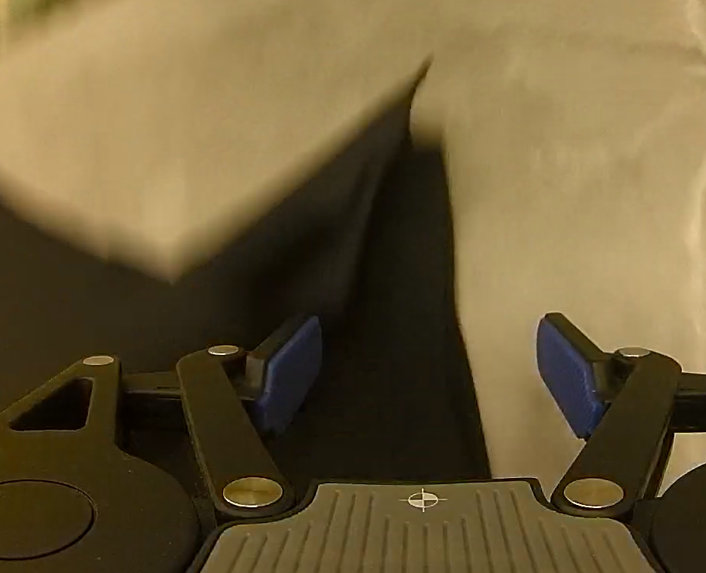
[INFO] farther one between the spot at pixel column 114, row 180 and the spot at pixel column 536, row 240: the spot at pixel column 114, row 180
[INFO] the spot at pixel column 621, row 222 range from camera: 18.7cm
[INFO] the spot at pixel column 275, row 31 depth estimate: 36.5cm
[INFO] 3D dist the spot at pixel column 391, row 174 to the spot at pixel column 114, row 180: 18.6cm
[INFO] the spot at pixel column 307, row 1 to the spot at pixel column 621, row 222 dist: 29.5cm
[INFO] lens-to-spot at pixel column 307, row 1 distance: 37.8cm
